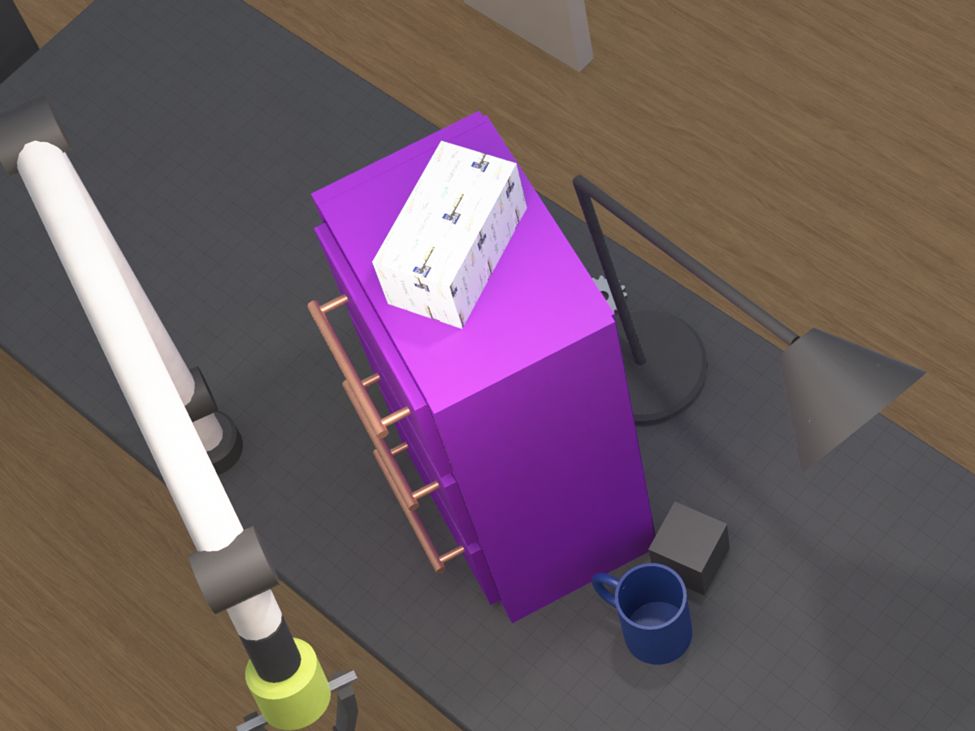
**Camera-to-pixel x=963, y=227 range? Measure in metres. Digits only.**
3.16

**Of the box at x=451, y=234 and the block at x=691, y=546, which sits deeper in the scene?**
block

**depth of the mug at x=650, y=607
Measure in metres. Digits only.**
1.96

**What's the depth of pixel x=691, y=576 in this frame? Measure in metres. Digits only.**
1.94

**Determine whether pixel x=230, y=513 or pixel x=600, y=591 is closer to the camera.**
pixel x=230, y=513

